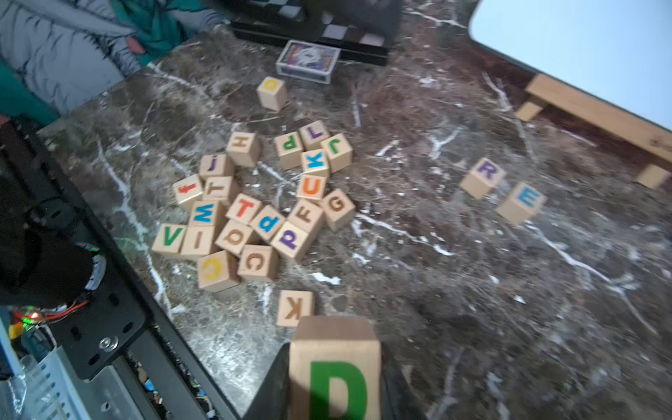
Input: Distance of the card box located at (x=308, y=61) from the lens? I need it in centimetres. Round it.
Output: 38 centimeters.
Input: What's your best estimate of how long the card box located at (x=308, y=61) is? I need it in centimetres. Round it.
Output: 10 centimeters.
